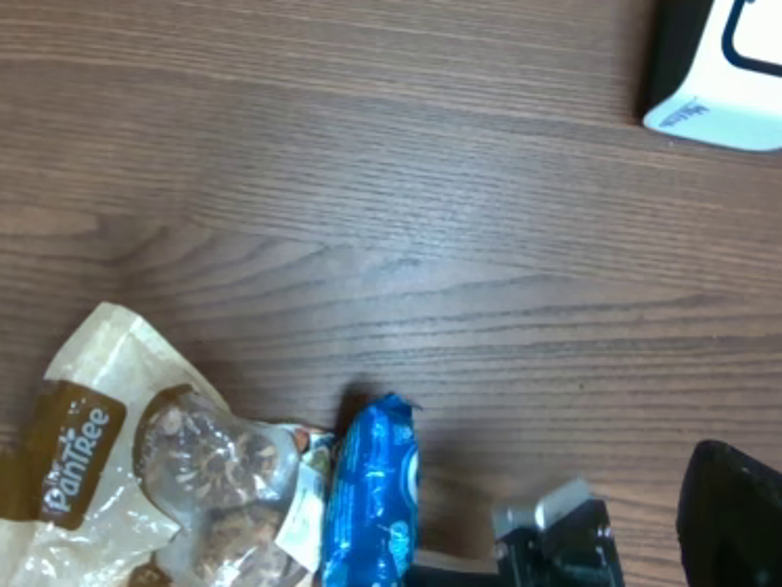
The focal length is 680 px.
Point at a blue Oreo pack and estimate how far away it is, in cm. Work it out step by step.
Pixel: (373, 498)
Edge pixels: (329, 501), (416, 506)
Size in the image = √((416 − 329)² + (506 − 501)²) = 87 px
True size ≈ 4.6 cm
Distance = focal length × true size ÷ size in the image = 680 × 4.6 ÷ 87 = 36.0 cm
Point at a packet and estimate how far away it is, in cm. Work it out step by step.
Pixel: (149, 504)
Edge pixels: (0, 454), (322, 488)
Size in the image = √((322 − 0)² + (488 − 454)²) = 324 px
True size ≈ 16.8 cm
Distance = focal length × true size ÷ size in the image = 680 × 16.8 ÷ 324 = 35.3 cm
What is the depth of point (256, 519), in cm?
35.1
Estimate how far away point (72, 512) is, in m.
0.339
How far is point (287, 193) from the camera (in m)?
0.400
